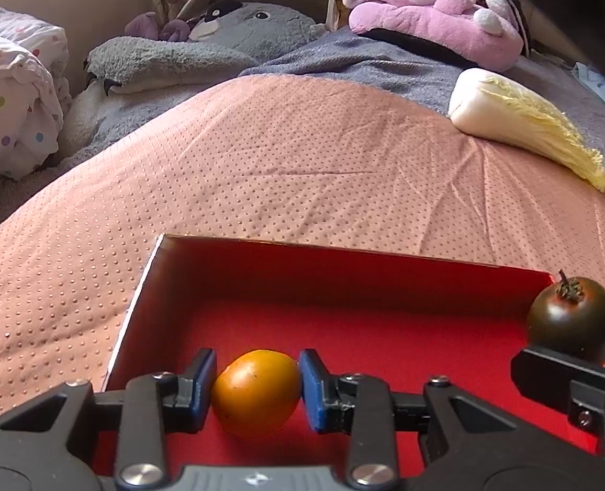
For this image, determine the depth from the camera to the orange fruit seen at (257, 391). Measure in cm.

12.5 cm

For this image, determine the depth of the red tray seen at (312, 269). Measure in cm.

20.8 cm

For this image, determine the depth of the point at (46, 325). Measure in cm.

17.2 cm

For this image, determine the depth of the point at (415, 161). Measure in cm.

35.2 cm

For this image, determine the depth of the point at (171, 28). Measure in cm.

109.7 cm

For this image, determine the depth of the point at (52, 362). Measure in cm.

15.9 cm

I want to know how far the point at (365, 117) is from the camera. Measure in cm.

39.5 cm

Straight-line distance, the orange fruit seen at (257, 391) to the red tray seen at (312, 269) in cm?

9.2 cm

